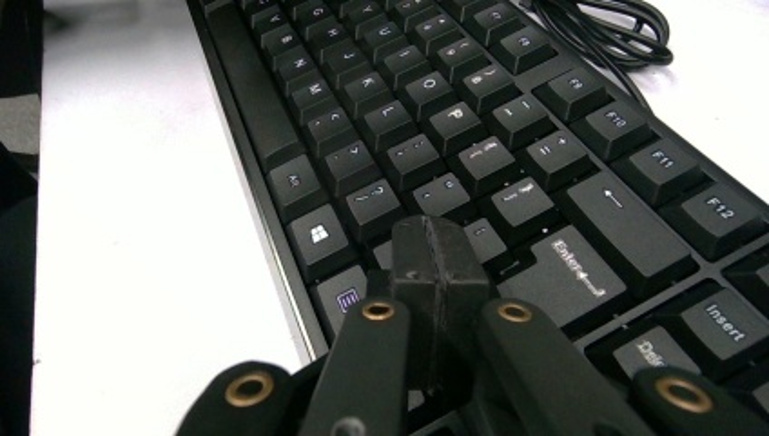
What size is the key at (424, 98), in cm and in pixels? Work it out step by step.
Real size ≈ 1.7 cm
Edge pixels: (409, 107), (448, 84)
Apparent size = √((448 - 409)² + (107 - 84)²) = 45 px
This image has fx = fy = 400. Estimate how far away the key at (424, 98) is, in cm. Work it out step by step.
Distance = focal length · real size / apparent size = 400 · 1.7 / 45 = 15.1 cm
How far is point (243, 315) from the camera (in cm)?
13.0
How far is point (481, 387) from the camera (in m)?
0.07
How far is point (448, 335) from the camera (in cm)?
7.3
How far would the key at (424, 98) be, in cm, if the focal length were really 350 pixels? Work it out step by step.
Distance = focal length · real size / apparent size = 350 · 1.7 / 45 = 13.2 cm
